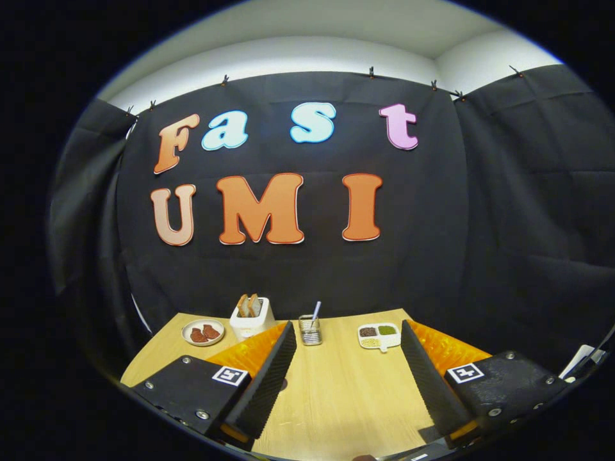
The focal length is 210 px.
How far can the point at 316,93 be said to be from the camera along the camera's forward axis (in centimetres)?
72.2

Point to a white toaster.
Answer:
[251,317]

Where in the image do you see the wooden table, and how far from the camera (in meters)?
[343, 390], 0.393 meters

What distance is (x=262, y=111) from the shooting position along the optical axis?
2.434 feet

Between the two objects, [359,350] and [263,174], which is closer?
[359,350]

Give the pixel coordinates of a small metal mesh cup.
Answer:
[310, 331]

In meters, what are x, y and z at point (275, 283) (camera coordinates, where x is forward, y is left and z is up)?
(0.812, 0.133, -0.241)

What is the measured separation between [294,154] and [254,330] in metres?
0.704

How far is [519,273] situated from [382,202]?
668mm

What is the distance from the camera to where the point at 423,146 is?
730 mm

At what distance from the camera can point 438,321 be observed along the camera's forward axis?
0.810m

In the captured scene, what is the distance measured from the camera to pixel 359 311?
81.4 centimetres

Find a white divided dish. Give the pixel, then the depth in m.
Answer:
[380,337], 0.604 m

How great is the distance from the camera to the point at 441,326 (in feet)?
2.671

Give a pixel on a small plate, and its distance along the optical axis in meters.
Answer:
(203, 333), 0.666 meters

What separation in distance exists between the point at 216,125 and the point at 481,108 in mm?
1227

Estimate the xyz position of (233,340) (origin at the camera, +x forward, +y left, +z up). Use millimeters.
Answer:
(664, 306, -465)

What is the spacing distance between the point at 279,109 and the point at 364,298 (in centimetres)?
97.5

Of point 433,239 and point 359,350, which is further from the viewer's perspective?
point 433,239

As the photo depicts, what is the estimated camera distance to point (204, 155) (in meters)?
0.776

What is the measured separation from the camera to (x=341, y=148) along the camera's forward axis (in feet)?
2.439
